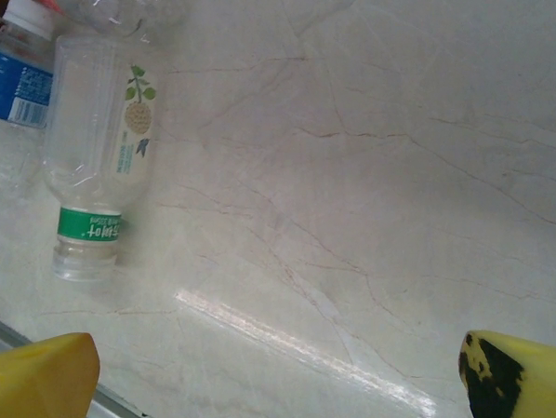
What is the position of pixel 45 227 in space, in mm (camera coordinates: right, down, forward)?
(-203, 16, 312)

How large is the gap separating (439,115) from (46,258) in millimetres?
325

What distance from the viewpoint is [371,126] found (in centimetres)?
22.3

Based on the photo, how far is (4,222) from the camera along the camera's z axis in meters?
0.33

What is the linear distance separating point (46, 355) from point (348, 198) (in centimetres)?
18.1

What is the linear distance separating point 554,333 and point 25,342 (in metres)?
0.39

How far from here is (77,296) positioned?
0.976 ft

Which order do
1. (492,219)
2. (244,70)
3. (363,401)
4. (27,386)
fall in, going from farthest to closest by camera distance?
(244,70), (363,401), (492,219), (27,386)

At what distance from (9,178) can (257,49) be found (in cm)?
24.2

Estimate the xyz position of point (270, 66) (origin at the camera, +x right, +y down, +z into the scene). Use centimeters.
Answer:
(-0.5, -9.6, 24.6)

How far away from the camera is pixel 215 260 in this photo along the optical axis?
0.839ft

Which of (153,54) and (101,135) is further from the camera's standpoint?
(153,54)

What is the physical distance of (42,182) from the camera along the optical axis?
314 mm

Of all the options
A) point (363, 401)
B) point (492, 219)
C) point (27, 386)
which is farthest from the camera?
point (363, 401)

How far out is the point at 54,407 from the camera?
2.98 inches

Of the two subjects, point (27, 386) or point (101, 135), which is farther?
point (101, 135)

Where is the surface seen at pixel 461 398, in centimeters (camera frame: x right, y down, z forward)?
(10.2, 10.5, 20.1)

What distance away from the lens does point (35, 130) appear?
0.959ft

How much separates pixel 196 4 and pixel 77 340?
25.7 cm

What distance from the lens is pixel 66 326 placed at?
301 mm

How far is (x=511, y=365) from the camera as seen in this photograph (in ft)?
0.24

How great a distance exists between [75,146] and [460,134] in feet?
0.76

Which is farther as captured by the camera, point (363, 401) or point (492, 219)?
point (363, 401)
